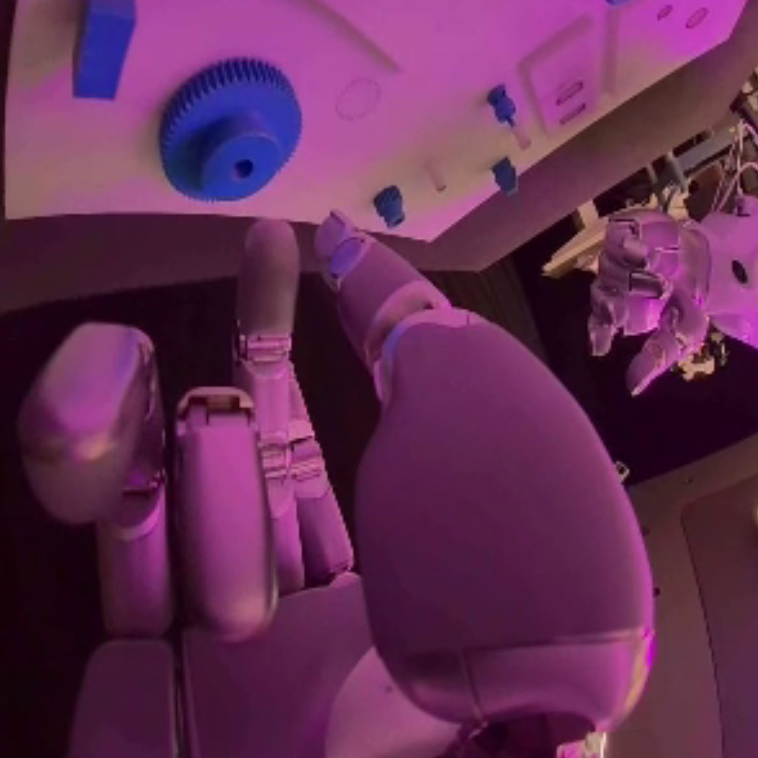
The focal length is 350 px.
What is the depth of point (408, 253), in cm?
40.0
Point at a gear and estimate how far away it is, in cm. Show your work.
Location: (230, 125)
Endpoints: (229, 60), (229, 199)
Size in the image = 199 - 60 = 139 px
Real size: about 4.5 cm
Distance = focal length * real size / size in the image = 350 * 4.5 / 139 = 11.3 cm
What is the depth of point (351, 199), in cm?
23.0
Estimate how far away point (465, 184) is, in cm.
28.9
